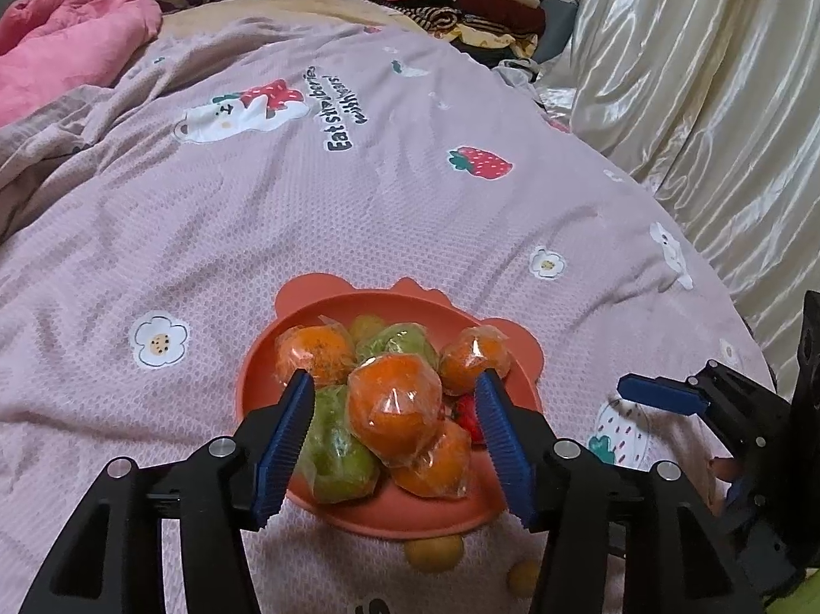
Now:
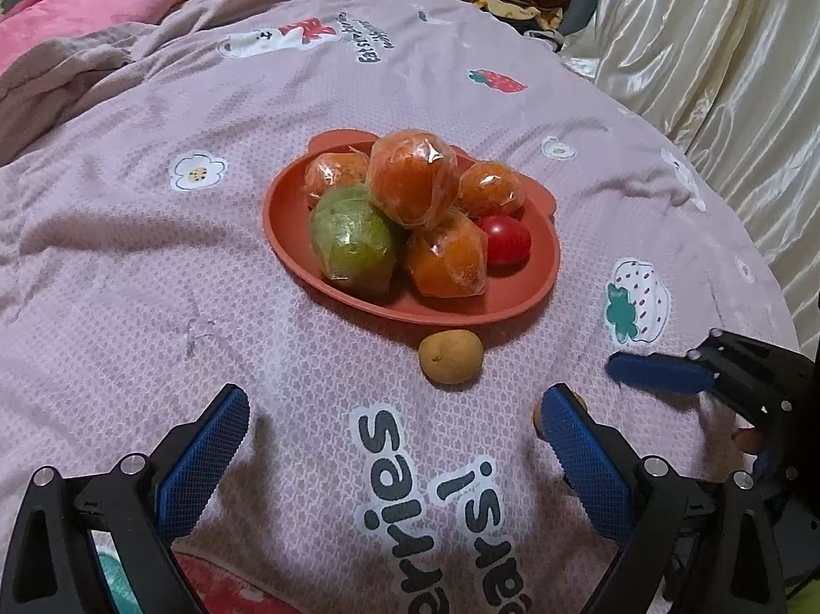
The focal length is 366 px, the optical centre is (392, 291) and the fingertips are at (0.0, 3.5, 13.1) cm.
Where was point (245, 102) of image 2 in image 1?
[202, 230]
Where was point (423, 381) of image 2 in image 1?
[409, 569]
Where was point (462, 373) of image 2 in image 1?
[445, 565]
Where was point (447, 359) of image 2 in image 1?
[431, 559]
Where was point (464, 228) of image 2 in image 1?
[447, 442]
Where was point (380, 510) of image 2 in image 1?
out of view
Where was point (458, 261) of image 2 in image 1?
[440, 479]
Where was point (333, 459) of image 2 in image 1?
out of view
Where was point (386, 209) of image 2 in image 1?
[368, 448]
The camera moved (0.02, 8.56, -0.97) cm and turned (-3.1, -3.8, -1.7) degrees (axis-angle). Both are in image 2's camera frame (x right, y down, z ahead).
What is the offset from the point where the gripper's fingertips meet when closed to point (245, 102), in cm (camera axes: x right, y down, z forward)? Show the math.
In image 1: (202, 230)
Lens distortion: too large to triangulate
Estimated depth ≈ 22.9 cm
Right of the camera ≈ -10.9 cm
Down from the camera ≈ -14.0 cm
Offset = (right, down, depth) - fingertips = (-10.9, -14.0, 22.9) - (0.0, 3.5, 13.1) = (-10.9, -17.5, 9.8) cm
Between the fingers? no
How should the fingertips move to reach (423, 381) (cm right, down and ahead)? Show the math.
In image 1: (409, 569)
Lens distortion: too large to triangulate
Estimated depth ≈ 15.0 cm
Right of the camera = (x - centre x) · depth / focal length = (423 - 392) · 15.0 / 366 = 1.3 cm
Down from the camera = (y - centre y) · depth / focal length = (381 - 291) · 15.0 / 366 = 3.7 cm
Offset = (right, down, depth) - fingertips = (1.3, 3.7, 15.0) - (0.0, 3.5, 13.1) = (1.3, 0.2, 1.9) cm
Between the fingers? no
